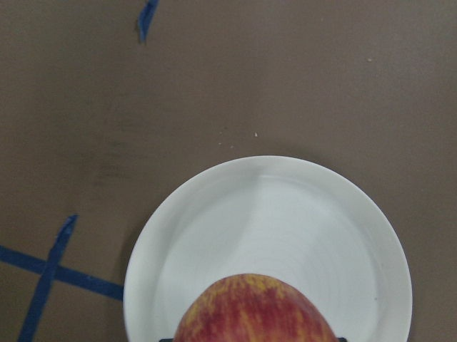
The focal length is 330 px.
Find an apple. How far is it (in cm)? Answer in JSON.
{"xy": [253, 310], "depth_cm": 14.5}
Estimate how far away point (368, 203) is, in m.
0.232
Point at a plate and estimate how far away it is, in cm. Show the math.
Location: (285, 214)
Endpoints: (133, 249), (402, 249)
Apparent size = 402 − 133 = 269 px
Real size ≈ 18.5 cm
Distance from the camera = focal length × real size ÷ apparent size = 330 × 18.5 ÷ 269 = 22.7 cm
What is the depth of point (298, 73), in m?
0.250
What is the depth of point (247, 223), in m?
0.234
